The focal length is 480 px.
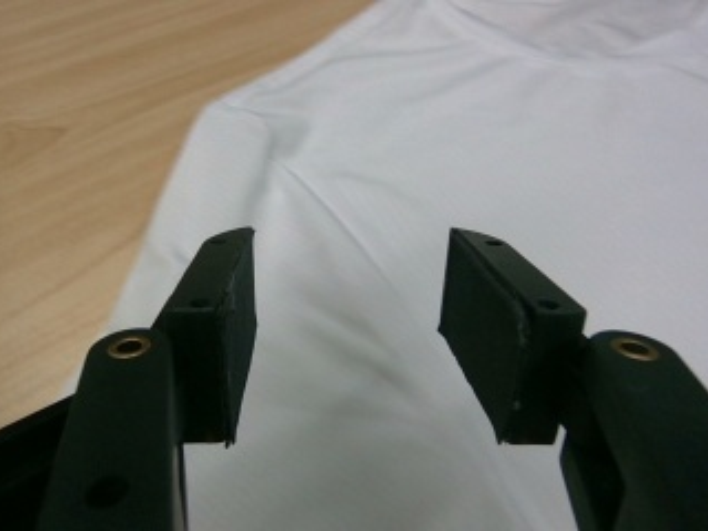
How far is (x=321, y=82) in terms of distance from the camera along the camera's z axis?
0.709 feet

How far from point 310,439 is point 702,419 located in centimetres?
9.7

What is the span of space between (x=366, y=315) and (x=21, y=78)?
7.65 inches

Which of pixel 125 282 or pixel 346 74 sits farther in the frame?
pixel 346 74

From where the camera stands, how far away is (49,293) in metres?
0.15

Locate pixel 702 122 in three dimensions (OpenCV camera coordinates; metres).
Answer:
(0.146, -0.060, 0.215)

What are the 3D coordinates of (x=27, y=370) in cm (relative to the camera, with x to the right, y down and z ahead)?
(-10.1, 3.3, 14.0)

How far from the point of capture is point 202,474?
0.13 m

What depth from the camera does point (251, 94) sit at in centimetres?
21.0

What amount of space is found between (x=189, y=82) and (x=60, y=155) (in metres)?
0.07

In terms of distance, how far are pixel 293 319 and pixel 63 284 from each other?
0.08 metres

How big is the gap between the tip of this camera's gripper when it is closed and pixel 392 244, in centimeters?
6.3

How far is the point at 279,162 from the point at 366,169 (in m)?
0.03

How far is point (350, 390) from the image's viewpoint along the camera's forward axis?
0.14 metres

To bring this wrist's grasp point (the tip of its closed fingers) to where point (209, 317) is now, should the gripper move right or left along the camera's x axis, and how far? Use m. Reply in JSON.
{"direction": "left", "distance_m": 0.023}

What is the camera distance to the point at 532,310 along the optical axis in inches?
3.10

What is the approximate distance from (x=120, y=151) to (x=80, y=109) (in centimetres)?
3.4

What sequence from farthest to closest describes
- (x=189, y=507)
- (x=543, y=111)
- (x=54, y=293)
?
(x=543, y=111), (x=54, y=293), (x=189, y=507)

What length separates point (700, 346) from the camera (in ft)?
0.53

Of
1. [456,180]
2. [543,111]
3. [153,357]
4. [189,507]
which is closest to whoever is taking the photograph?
[153,357]

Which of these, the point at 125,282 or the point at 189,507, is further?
the point at 125,282

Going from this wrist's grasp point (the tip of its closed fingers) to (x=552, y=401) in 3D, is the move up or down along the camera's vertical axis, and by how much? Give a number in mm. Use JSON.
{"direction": "down", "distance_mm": 20}

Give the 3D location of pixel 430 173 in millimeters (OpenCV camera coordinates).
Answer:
(29, -36, 191)

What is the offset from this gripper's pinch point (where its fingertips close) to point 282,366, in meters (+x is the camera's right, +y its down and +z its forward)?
(-0.022, 0.029, 0.035)

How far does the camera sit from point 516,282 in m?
0.09

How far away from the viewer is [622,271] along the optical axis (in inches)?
6.81

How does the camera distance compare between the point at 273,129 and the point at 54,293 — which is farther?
the point at 273,129
